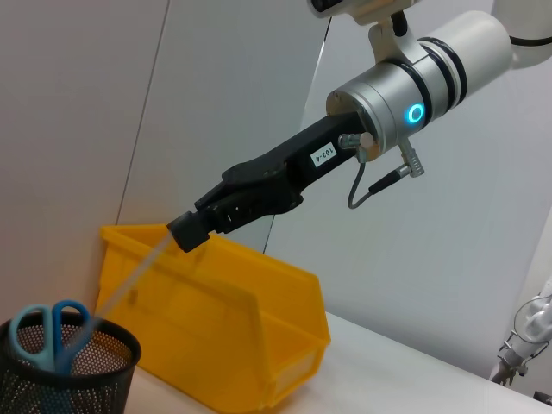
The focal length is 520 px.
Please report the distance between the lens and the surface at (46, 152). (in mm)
435
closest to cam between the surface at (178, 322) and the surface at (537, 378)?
surface at (178, 322)
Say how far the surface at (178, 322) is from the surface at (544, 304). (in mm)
1829
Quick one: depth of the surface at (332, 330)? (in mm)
764
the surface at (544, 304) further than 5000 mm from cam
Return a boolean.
False
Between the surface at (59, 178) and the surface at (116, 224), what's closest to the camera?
surface at (59, 178)
